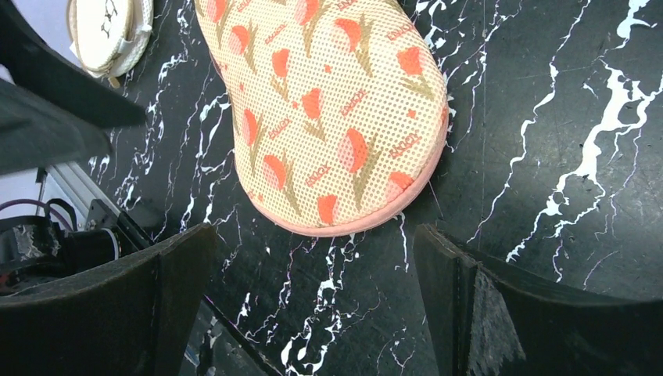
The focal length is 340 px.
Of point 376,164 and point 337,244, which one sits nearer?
point 376,164

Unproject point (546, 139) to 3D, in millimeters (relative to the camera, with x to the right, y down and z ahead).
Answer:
(133, -32, 208)

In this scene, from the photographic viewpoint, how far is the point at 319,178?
0.785ft

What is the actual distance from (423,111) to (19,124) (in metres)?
0.211

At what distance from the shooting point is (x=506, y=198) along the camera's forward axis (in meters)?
0.220

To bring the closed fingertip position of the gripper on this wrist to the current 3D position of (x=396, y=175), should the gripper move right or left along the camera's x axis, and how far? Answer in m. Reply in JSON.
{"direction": "right", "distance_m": 0.049}

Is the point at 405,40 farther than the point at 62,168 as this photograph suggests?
No

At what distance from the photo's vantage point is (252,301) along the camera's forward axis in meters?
0.340

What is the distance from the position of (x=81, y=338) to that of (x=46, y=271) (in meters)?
0.413

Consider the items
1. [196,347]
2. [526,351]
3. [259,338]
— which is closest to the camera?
[526,351]

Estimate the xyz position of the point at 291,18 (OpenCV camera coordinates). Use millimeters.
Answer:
(-31, -132, 257)

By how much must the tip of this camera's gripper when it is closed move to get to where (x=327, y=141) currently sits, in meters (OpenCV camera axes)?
(0.005, -0.052, 0.087)

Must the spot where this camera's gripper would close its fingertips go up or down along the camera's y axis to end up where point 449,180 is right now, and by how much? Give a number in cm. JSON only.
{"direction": "up", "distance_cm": 2.5}

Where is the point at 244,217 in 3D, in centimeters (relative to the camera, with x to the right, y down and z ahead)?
(-9.0, 2.7, 34.9)

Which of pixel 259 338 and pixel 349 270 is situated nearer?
pixel 349 270

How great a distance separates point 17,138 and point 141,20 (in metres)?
0.348

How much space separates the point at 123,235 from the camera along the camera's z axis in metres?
0.469

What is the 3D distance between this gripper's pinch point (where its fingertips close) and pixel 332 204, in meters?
0.086

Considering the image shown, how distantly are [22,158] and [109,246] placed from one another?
333 mm

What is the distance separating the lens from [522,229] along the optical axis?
214 mm

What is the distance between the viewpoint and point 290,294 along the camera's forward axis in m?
0.314

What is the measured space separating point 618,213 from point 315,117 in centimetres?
19.3

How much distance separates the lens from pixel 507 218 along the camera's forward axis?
21.9 centimetres

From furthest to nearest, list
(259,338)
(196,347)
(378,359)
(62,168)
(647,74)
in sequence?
1. (62,168)
2. (196,347)
3. (259,338)
4. (378,359)
5. (647,74)

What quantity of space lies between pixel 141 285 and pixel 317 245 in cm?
21.5

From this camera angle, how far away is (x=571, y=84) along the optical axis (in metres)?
0.202

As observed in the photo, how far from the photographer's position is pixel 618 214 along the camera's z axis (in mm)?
189
